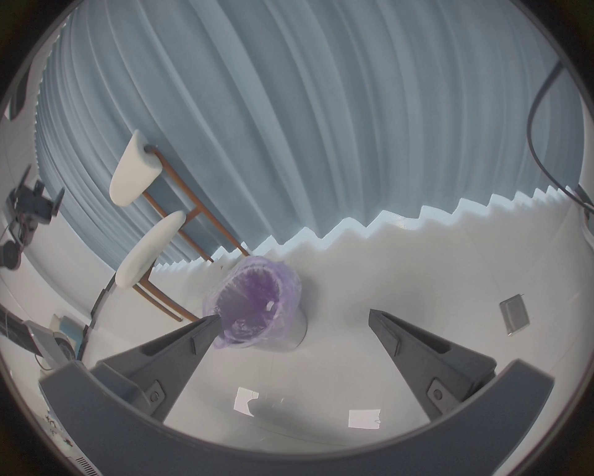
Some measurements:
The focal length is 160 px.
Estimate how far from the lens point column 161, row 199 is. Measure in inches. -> The camera is 25.0 in from point column 161, row 199.
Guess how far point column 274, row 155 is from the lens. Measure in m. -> I'd say 0.544 m.
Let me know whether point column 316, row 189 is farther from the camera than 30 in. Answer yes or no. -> no
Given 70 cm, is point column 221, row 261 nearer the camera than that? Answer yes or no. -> no
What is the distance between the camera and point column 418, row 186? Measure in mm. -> It's about 506 mm away.
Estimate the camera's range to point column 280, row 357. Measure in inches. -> Its depth is about 17.3 in.
